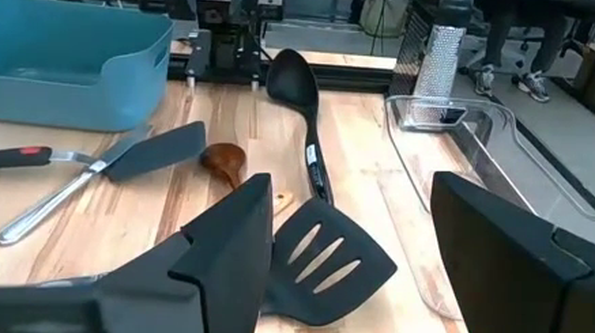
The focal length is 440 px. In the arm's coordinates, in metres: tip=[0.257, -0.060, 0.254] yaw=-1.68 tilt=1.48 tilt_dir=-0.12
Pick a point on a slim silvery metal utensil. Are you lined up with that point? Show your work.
Slim silvery metal utensil: at (19, 227)
Where the gripper would land if lowered vertically: below the image
Error right in the image ≈ -0.273 m
Error up in the image ≈ 0.241 m
Image right, in the arm's axes = (cos(yaw), sin(yaw)) = (cos(-1.68), sin(-1.68)) = (-0.109, -0.994)
Image up, in the arm's axes = (-sin(yaw), cos(yaw)) = (0.994, -0.109)
Move = error right · image right + error up · image up = -0.273 · (-0.109, -0.994) + 0.241 · (0.994, -0.109) = (0.269, 0.245) m
New position = tip + move = (0.257, -0.060) + (0.269, 0.245) = (0.526, 0.185) m
Distance to move = √(0.269² + 0.245²) = 0.364 m
Lined up (within 0.02 m)? 0.364 ≥ 0.02, so no
